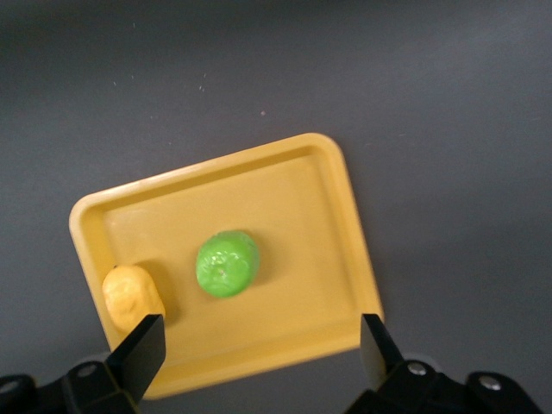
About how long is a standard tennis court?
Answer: A standard tennis court is about 23.8 metres (78 feet) long.
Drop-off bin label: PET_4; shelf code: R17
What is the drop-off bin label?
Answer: It is PET_4.
How far away from the viewer does the potato at pixel <132, 297> sit? Reply in plain English.
Answer: Roughly 0.384 metres.
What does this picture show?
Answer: It shows a view from above of two fruit- or vegetable-like objects in a shallow container, with an open black gripper at the bottom edge.
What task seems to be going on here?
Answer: A gripper seems to be picking up or placing produce-like objects in a tray.
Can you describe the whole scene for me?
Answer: A yellow rectangular tray with rounded corners sits at an angle on a dark grey surface. Inside it are a round, shiny green object that looks like an apple or lime and a lumpy yellow object that looks like a potato or mango. Two black gripper fingers reach in from the bottom edge of the picture.
Camera-to-tray at pixel <303, 189> range? Reply in plain English.
Answer: The depth is 0.418 metres.
What's the length of the vector from the tray at pixel <303, 189> to the spot at <122, 346>? Reply in plain English.
Answer: That's roughly 0.317 metres.
Give me the depth of the apple at pixel <227, 263>. Reply in plain English.
Answer: Roughly 0.364 metres.
